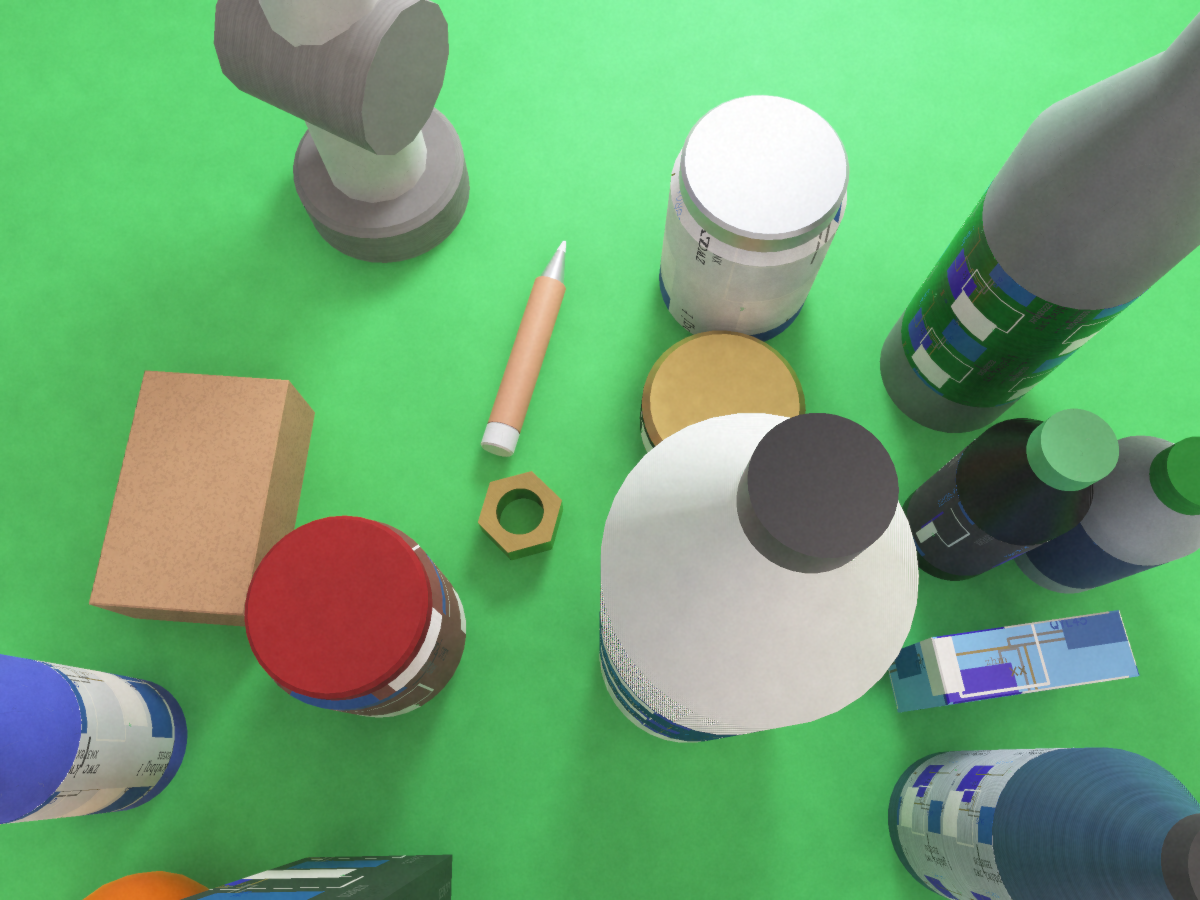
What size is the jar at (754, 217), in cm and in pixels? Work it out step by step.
Actual size ≈ 11.8 cm
Opposite edges: (740, 332), (770, 96)
Apparent size = √((770 − 740)² + (332 − 96)²) = 238 px
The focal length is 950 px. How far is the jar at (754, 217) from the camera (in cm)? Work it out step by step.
Distance from the camera = focal length × actual size ÷ apparent size = 950 × 11.8 ÷ 238 = 47.1 cm
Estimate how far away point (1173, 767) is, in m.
0.467
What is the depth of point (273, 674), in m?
0.381
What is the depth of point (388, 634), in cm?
38.5
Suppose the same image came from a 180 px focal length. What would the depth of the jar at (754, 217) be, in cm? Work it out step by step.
Distance from the camera = focal length × actual size ÷ apparent size = 180 × 11.8 ÷ 238 = 8.9 cm
